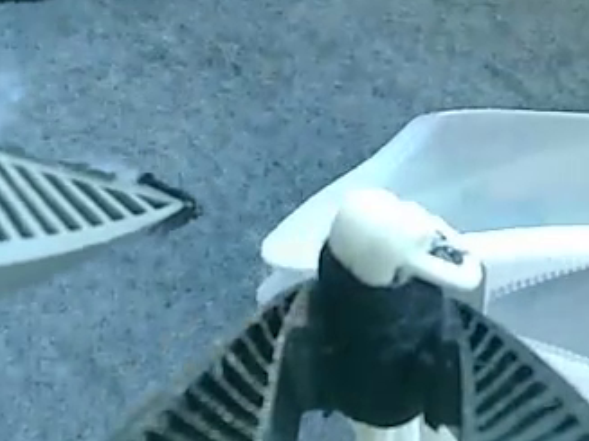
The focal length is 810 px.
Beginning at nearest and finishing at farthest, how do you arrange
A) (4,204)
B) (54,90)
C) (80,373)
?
(4,204)
(80,373)
(54,90)

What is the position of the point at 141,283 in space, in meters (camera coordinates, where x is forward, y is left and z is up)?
(0.338, 0.060, -0.024)

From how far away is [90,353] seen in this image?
0.331 meters

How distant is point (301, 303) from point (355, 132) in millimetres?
231

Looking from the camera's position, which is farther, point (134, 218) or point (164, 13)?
point (164, 13)

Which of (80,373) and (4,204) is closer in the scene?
(4,204)

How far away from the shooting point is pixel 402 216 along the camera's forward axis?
0.368ft

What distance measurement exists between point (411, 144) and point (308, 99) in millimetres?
53

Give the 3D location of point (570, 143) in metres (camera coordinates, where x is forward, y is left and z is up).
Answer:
(0.322, -0.113, 0.032)

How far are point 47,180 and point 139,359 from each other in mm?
214

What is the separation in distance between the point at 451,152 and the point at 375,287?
0.716 ft

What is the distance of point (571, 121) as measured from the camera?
1.078 ft

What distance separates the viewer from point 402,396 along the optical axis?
0.121 m

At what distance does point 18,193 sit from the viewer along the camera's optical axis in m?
0.118

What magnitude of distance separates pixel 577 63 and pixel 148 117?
0.626 ft

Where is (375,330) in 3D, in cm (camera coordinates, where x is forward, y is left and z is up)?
(11.6, -1.2, -1.6)

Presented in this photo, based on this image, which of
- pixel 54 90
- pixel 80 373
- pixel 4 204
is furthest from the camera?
pixel 54 90

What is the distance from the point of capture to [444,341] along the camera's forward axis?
11.6cm

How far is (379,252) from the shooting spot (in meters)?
0.113

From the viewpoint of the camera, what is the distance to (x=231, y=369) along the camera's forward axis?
0.109 metres

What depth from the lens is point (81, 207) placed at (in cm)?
12.4

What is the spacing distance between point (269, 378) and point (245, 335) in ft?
0.035

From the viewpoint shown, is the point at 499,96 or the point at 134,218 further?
the point at 499,96
